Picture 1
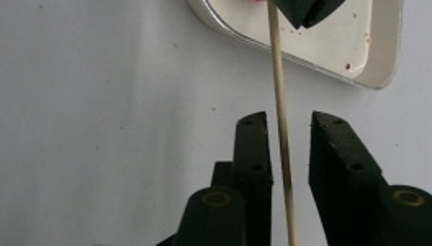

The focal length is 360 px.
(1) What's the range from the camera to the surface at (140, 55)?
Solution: 0.131 m
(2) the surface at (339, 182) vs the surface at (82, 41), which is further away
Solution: The surface at (82, 41)
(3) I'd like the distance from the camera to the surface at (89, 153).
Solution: 0.121 m
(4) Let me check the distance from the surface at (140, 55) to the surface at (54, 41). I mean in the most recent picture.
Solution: 0.027 m
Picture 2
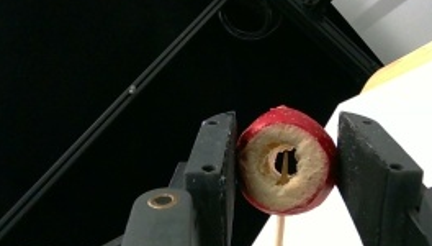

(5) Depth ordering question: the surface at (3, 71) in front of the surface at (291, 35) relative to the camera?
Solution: Yes
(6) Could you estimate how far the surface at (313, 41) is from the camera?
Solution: 1.440 m
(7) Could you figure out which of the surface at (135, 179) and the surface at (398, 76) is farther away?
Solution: The surface at (135, 179)
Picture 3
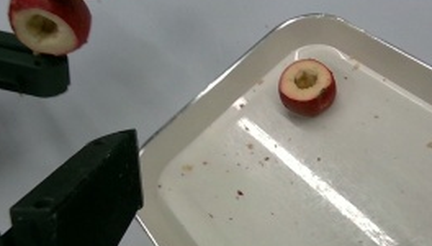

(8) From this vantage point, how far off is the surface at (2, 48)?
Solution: 0.182 m
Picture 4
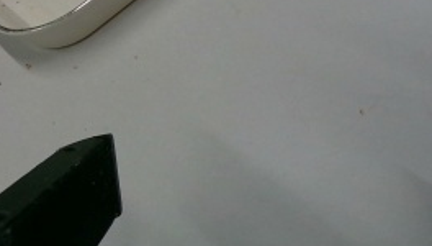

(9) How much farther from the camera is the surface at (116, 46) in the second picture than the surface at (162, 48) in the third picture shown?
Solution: 1.040 m
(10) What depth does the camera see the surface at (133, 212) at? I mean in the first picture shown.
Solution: 0.130 m
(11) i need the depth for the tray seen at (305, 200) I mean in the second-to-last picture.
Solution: 0.165 m
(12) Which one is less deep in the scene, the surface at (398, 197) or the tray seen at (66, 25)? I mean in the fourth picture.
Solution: The surface at (398, 197)
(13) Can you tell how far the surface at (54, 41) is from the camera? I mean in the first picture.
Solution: 0.115 m
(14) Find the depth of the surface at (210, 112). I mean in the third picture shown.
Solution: 0.204 m
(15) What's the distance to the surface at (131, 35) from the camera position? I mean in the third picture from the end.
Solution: 1.319 m
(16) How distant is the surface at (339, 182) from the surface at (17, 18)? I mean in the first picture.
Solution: 0.100 m
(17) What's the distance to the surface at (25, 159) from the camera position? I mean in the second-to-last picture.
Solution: 0.250 m
